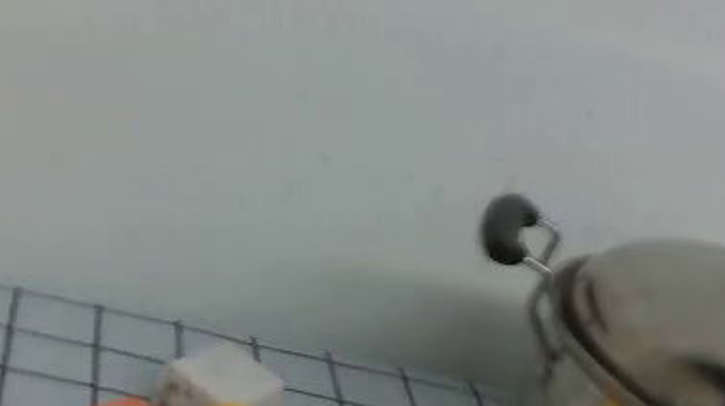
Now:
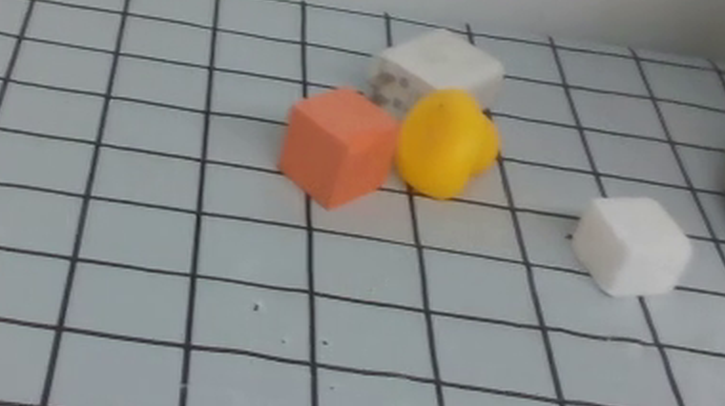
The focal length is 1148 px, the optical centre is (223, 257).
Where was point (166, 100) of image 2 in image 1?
out of view
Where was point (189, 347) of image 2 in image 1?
out of view
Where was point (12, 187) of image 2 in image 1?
out of view
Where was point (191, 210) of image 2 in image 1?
out of view
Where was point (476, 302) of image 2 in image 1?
out of view
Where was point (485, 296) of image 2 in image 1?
out of view
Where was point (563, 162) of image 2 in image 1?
out of view
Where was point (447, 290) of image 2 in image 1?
out of view
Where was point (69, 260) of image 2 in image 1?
out of view
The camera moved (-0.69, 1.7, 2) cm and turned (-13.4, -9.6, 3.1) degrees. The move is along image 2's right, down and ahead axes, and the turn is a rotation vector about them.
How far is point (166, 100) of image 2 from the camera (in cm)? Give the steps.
Same point in image 1: out of view, so can't triangulate
Depth by eye ≈ 57.9 cm
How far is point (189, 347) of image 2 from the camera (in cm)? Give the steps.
Same point in image 1: out of view, so can't triangulate
Depth by eye ≈ 44.4 cm
